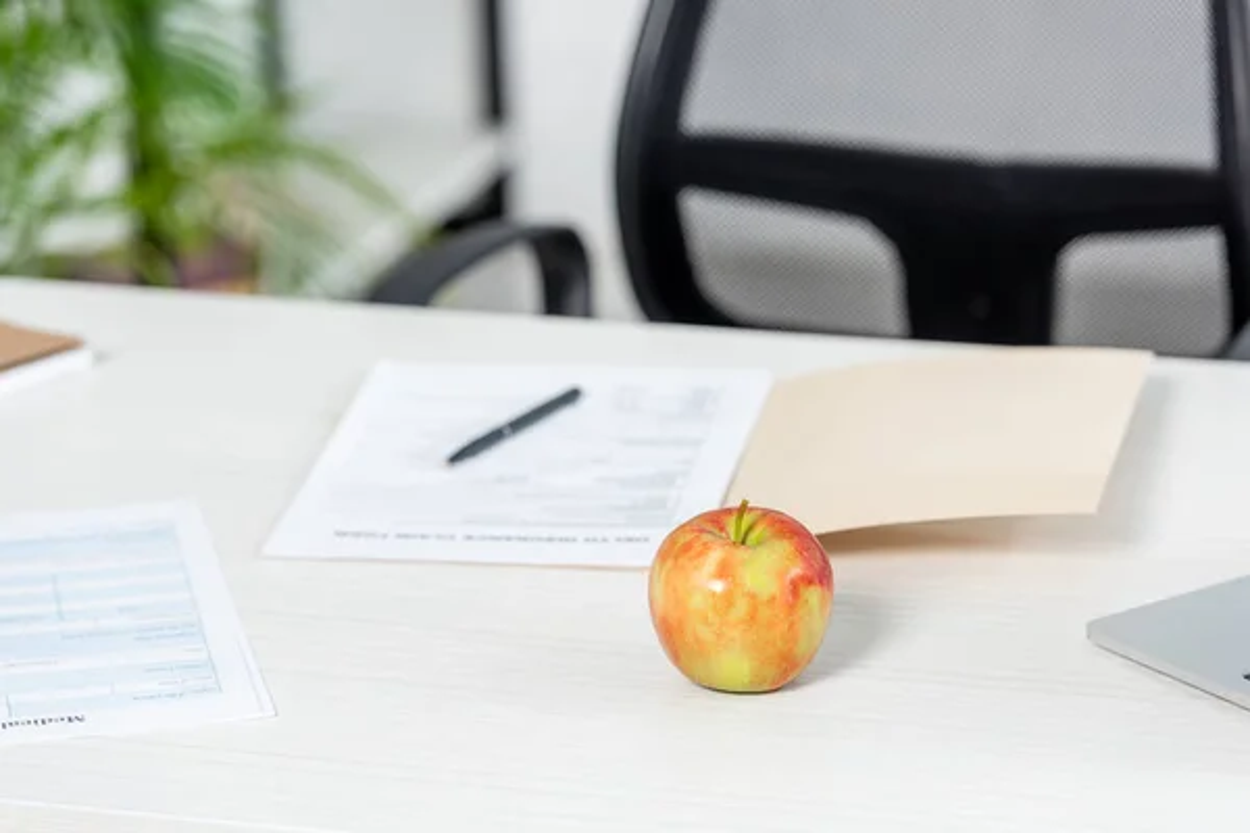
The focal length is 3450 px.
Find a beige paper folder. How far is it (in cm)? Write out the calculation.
Position in the image: (944, 436)
Edge pixels: (740, 465), (1132, 411)
Apparent span = √((1132 − 740)² + (465 − 411)²) = 396 px
Actual span ≈ 19.6 cm
Distance = focal length × actual span ÷ apparent span = 3450 × 19.6 ÷ 396 = 170.8 cm
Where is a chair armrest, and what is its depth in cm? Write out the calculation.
Position in the image: (482, 246)
Edge pixels: (384, 273), (588, 261)
Apparent span = √((588 − 384)² + (273 − 261)²) = 204 px
Actual span ≈ 12.7 cm
Distance = focal length × actual span ÷ apparent span = 3450 × 12.7 ÷ 204 = 214.8 cm
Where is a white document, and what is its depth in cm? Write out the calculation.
Position in the image: (532, 471)
Edge pixels: (294, 500), (748, 434)
Apparent span = √((748 − 294)² + (500 − 434)²) = 459 px
Actual span ≈ 23.0 cm
Distance = focal length × actual span ÷ apparent span = 3450 × 23.0 ÷ 459 = 172.9 cm
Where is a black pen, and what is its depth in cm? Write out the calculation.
Position in the image: (515, 425)
Edge pixels: (448, 463), (580, 390)
Apparent span = √((580 − 448)² + (463 − 390)²) = 151 px
Actual span ≈ 7.6 cm
Distance = focal length × actual span ÷ apparent span = 3450 × 7.6 ÷ 151 = 173.6 cm
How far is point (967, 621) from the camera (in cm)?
156.4
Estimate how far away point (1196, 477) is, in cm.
170.9
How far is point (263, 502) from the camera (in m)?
1.705
